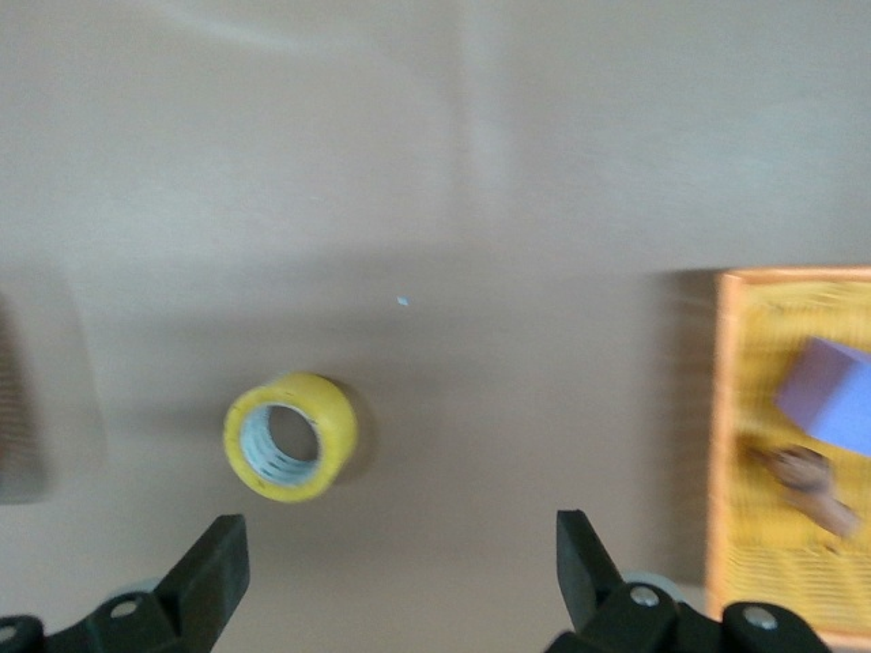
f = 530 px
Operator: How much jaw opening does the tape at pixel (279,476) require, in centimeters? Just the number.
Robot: 10.9
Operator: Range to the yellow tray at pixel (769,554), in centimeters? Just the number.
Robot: 44.2
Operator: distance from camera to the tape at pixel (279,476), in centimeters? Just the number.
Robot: 45.1
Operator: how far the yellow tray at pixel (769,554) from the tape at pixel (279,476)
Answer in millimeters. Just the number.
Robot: 422
